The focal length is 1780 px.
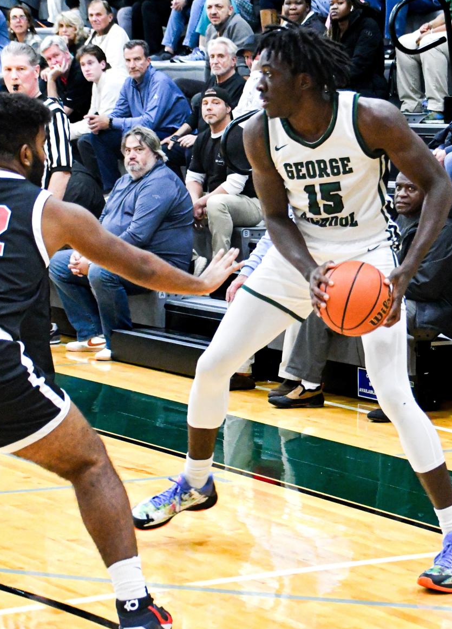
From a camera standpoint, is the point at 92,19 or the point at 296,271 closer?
the point at 296,271

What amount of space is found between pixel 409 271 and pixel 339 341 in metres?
4.86

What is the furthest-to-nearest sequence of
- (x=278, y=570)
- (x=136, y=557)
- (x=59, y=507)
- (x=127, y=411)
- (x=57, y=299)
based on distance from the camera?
(x=57, y=299)
(x=127, y=411)
(x=59, y=507)
(x=278, y=570)
(x=136, y=557)

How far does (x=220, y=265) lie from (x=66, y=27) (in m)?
12.9

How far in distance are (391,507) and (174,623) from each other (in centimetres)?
228

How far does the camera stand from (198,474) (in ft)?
22.6

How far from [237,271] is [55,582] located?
7.67m

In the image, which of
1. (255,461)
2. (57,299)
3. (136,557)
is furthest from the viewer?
(57,299)

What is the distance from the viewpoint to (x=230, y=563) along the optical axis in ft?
20.7

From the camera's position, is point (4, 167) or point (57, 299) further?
point (57, 299)

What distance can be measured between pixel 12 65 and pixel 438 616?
575 cm

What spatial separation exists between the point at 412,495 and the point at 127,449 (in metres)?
1.81

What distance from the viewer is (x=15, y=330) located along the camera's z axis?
4.97 meters

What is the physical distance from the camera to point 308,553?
21.3 feet

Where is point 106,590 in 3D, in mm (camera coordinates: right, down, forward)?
(-390, 905, 5831)

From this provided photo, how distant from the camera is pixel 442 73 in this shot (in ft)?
49.2

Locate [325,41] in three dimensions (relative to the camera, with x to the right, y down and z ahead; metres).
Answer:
(0.35, -0.96, 6.26)

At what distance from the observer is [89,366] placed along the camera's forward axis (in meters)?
12.9

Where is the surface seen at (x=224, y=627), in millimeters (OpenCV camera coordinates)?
(-5, 938, 5332)

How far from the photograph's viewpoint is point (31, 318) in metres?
5.24

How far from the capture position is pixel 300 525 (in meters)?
7.04

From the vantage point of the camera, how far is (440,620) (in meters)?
5.49

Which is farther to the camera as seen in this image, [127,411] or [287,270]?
[127,411]
